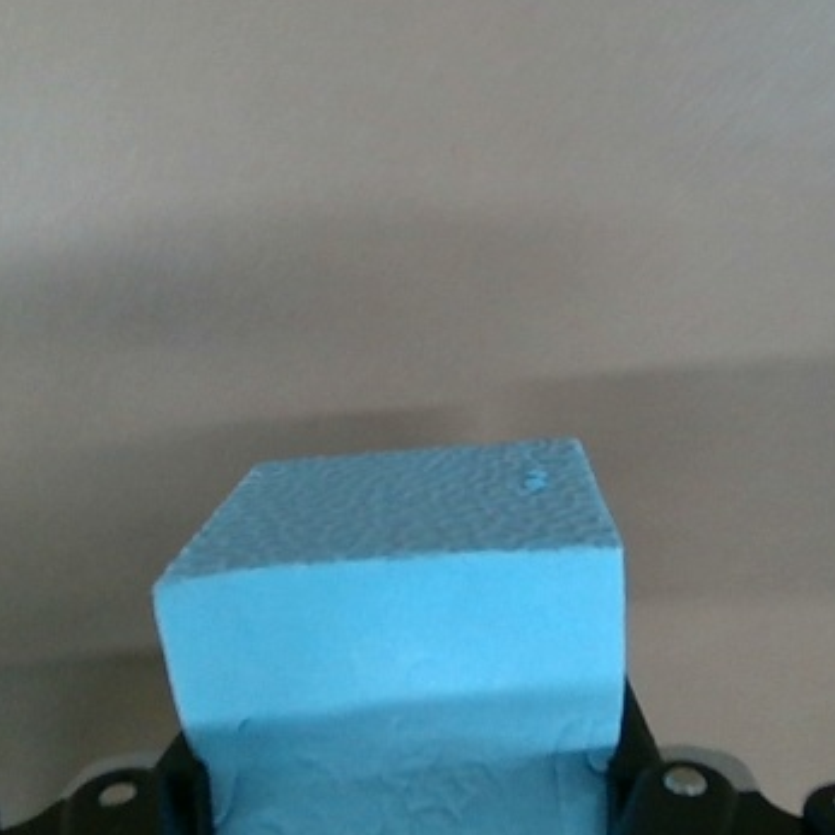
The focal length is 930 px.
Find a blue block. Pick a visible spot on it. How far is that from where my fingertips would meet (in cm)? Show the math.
Where the fingertips would meet: pixel (425, 696), depth ≈ 16.4 cm
Blue block: pixel (393, 629), depth ≈ 11.7 cm
Ahead = object depth - fingertip depth = 11.7 - 16.4 = -4.7 cm
Right of the fingertips ≈ -0.1 cm
Down from the fingertips ≈ -2.6 cm
Distance = √(ahead² + right² + down²) = √((-4.7)² + (-0.1)² + (-2.6)²) = 5.4 cm
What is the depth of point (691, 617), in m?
0.249
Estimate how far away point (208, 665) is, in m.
0.118
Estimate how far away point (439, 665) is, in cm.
11.7
